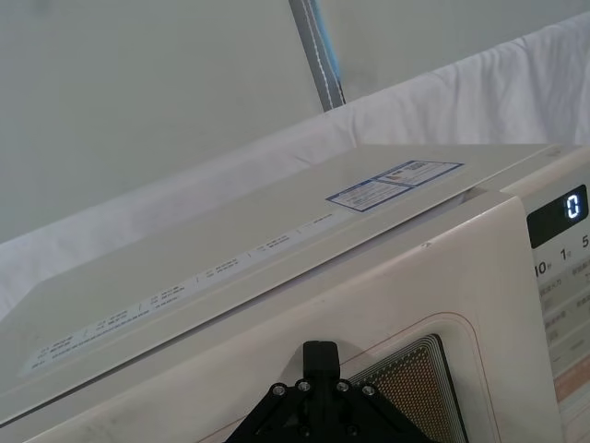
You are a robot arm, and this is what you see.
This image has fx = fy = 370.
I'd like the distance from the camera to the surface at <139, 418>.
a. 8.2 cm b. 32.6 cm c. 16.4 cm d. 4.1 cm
c
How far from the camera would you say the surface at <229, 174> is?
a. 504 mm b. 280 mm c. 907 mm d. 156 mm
a
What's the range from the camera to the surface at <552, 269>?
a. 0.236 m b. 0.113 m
a
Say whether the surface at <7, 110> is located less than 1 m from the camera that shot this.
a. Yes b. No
a
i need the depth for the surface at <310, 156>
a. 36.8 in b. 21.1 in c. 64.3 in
b
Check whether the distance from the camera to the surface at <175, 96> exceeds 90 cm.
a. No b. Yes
a
